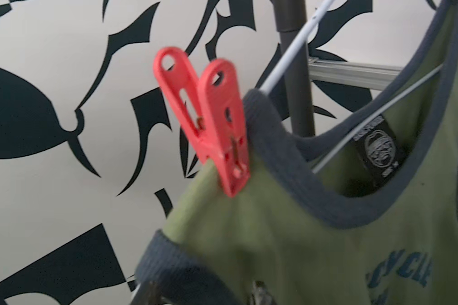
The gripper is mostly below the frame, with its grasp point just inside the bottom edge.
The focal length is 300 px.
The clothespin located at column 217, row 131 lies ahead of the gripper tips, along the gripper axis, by 0.03 m.
